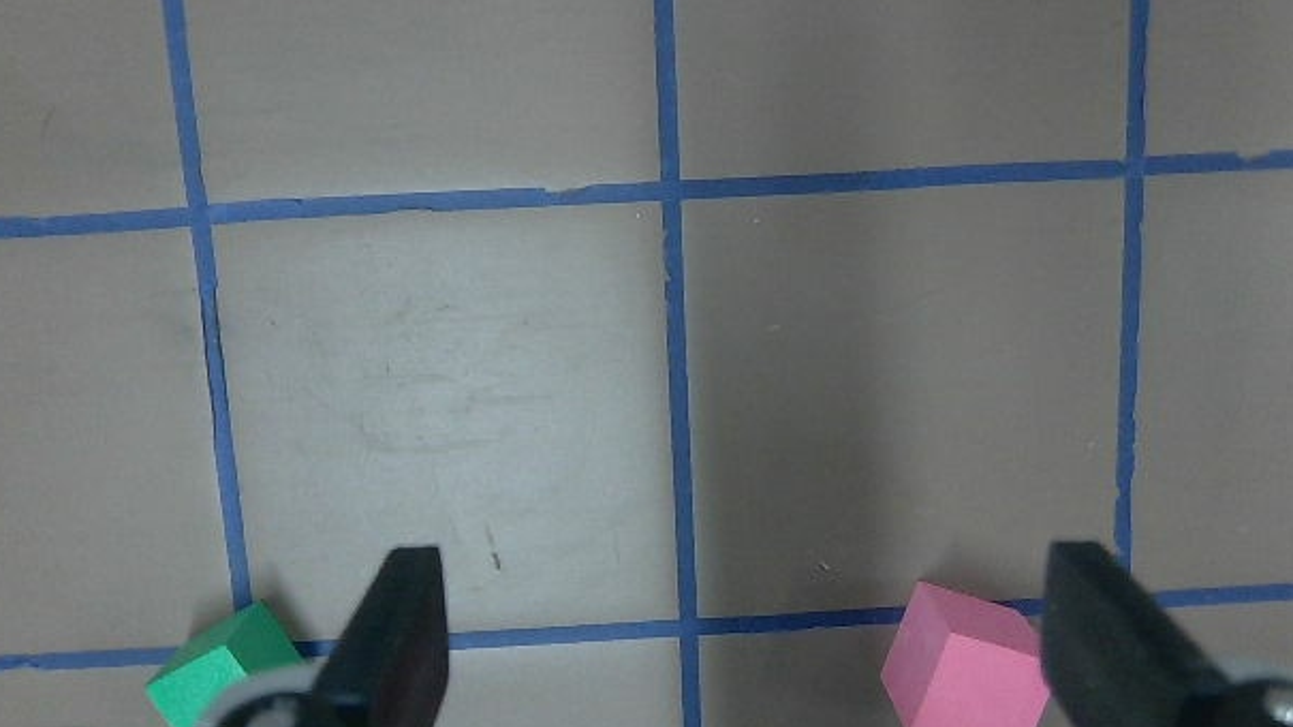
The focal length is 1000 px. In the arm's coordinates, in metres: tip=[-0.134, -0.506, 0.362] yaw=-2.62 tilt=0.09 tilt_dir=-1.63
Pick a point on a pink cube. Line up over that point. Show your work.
Pink cube: pixel (960, 672)
Spot straight below the gripper: (677, 302)
Offset right in the picture ≈ 0.134 m
Offset up in the picture ≈ -0.178 m
Picture right, in the arm's axes = (cos(yaw), sin(yaw)) = (cos(-2.62), sin(-2.62)) = (-0.867, -0.498)
Picture up, in the arm's axes = (-sin(yaw), cos(yaw)) = (0.498, -0.867)
Move = offset right · picture right + offset up · picture up = 0.134 · (-0.867, -0.498) + (-0.178) · (0.498, -0.867) = (-0.205, 0.088) m
Goal = tip + move = (-0.134, -0.506) + (-0.205, 0.088) = (-0.339, -0.418) m
Distance to move = √((-0.205)² + 0.088²) = 0.223 m
Lined up to begin with (within 0.02 m)? 0.223 ≥ 0.02, so no
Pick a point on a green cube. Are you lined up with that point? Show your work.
Green cube: pixel (248, 644)
Spot straight below the gripper: (677, 302)
Offset right in the picture ≈ -0.219 m
Offset up in the picture ≈ -0.167 m
Picture right, in the arm's axes = (cos(yaw), sin(yaw)) = (cos(-2.62), sin(-2.62)) = (-0.867, -0.498)
Picture up, in the arm's axes = (-sin(yaw), cos(yaw)) = (0.498, -0.867)
Move = offset right · picture right + offset up · picture up = -0.219 · (-0.867, -0.498) + (-0.167) · (0.498, -0.867) = (0.107, 0.254) m
Goal = tip + move = (-0.134, -0.506) + (0.107, 0.254) = (-0.027, -0.252) m
Distance to move = √(0.107² + 0.254²) = 0.276 m
Lined up (within 0.02 m)? 0.276 ≥ 0.02, so no
